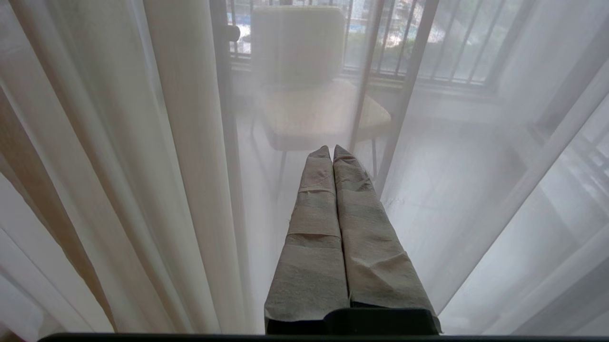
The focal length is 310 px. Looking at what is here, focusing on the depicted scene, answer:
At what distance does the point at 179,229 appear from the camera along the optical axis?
55.4 cm

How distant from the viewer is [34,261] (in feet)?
1.684

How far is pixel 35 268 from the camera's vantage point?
20.81 inches

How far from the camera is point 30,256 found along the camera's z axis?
502 millimetres

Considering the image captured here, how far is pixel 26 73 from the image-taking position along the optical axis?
0.323 m

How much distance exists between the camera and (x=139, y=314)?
25.69 inches

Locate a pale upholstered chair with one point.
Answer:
(304, 95)
